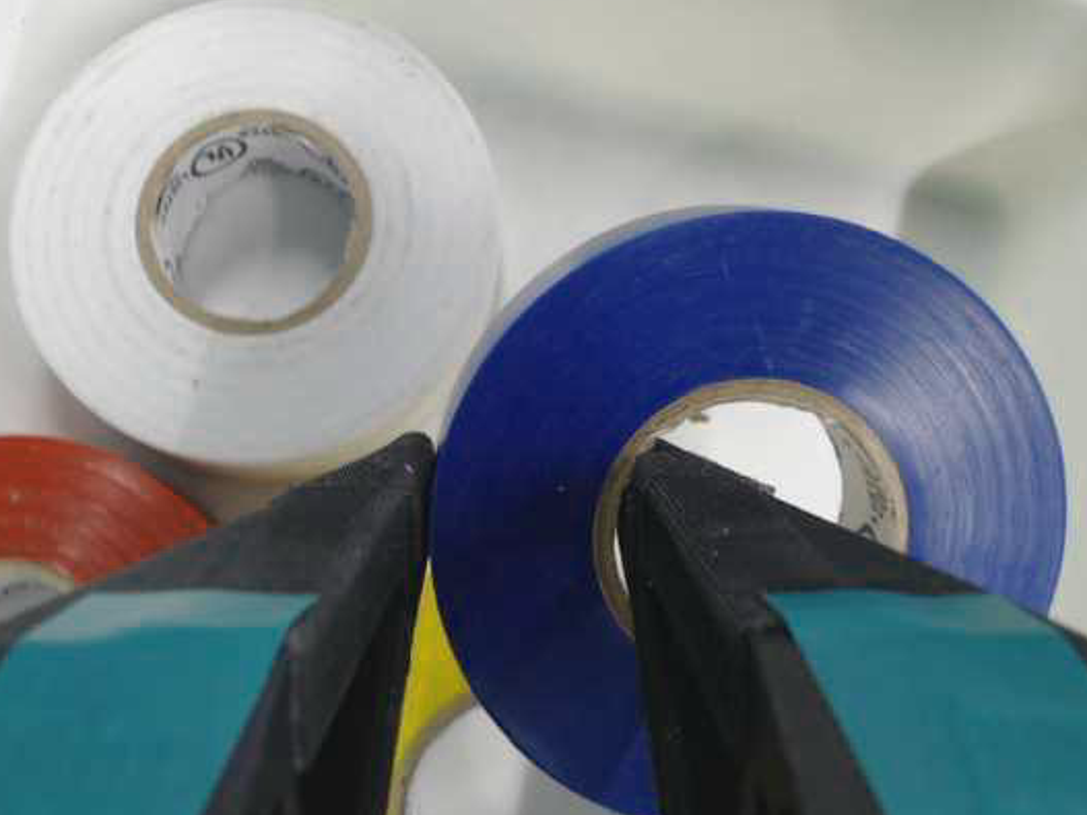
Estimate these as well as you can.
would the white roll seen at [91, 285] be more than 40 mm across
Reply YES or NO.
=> YES
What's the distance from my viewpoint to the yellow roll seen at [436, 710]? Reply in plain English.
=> About 189 mm from the camera.
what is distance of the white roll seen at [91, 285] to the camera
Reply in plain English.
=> Maybe 201 mm.
